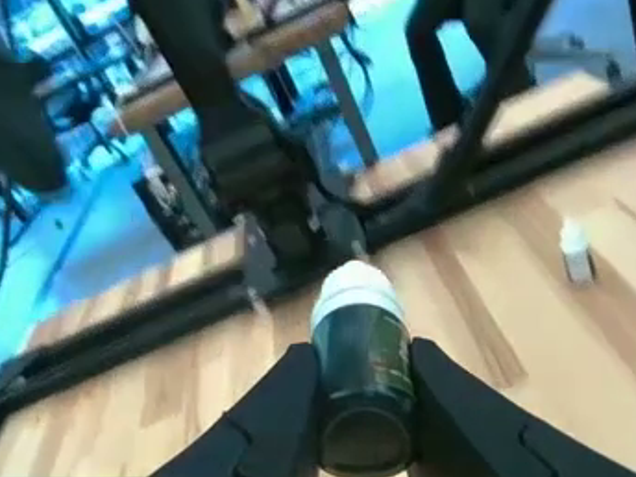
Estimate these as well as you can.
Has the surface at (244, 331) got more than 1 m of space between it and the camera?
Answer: No
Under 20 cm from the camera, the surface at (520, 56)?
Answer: No
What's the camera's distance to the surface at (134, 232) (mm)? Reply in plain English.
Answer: Measured from the camera, the surface at (134, 232) is 3539 mm away.
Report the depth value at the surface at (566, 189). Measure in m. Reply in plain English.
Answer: Looking through the camera, the surface at (566, 189) is about 0.530 m away.
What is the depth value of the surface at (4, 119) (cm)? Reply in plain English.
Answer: The surface at (4, 119) appears at a camera distance of 13.6 cm.
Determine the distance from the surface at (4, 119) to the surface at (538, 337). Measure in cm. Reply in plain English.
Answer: A string stretched from the surface at (4, 119) to the surface at (538, 337) would measure 35.8 cm.
